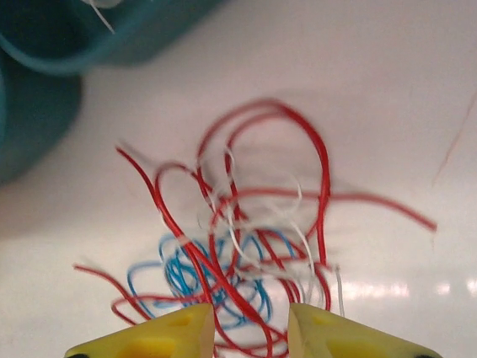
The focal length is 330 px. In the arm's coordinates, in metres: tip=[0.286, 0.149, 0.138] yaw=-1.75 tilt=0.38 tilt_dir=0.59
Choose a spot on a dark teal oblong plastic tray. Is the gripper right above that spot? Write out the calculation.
Dark teal oblong plastic tray: pixel (56, 37)
Spot straight below the gripper: (302, 220)
Gap right in the picture: about -0.142 m
Gap up in the picture: about 0.107 m
Picture right, in the arm's axes = (cos(yaw), sin(yaw)) = (cos(-1.75), sin(-1.75)) = (-0.178, -0.984)
Picture up, in the arm's axes = (-sin(yaw), cos(yaw)) = (0.984, -0.178)
Move = gap right * picture right + gap up * picture up = -0.142 * (-0.178, -0.984) + 0.107 * (0.984, -0.178) = (0.131, 0.121) m
Target = tip + move = (0.286, 0.149) + (0.131, 0.121) = (0.417, 0.270) m
Distance to move = sqrt(0.131^2 + 0.121^2) = 0.178 m
Lined up (within 0.02 m)? 0.178 >= 0.02, so no
